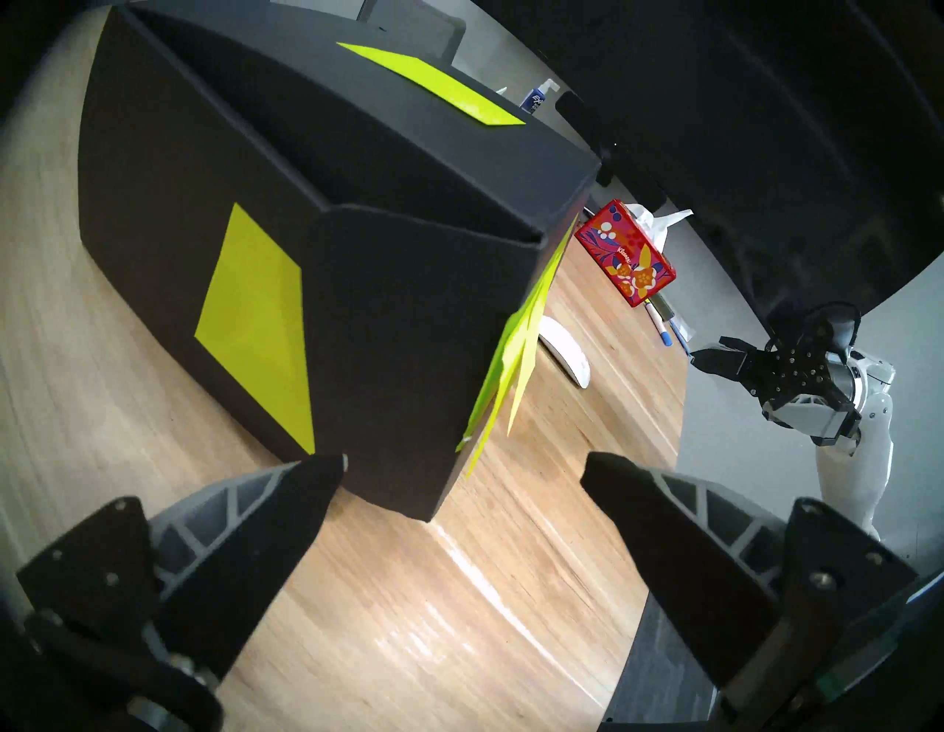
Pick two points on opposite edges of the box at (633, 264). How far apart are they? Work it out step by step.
Physical span: about 22.3 cm
Edges: (595, 215), (656, 292)
Span in the image = sqrt((656 - 595)^2 + (292 - 215)^2) = 98 px
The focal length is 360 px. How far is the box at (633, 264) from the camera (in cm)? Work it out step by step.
Distance = focal length * physical span / span in the image = 360 * 22.3 / 98 = 81.9 cm
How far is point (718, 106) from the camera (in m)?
0.812
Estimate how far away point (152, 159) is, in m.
0.108
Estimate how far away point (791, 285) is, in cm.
87.9
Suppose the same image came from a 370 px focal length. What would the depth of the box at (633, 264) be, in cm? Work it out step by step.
Distance = focal length * physical span / span in the image = 370 * 22.3 / 98 = 84.2 cm
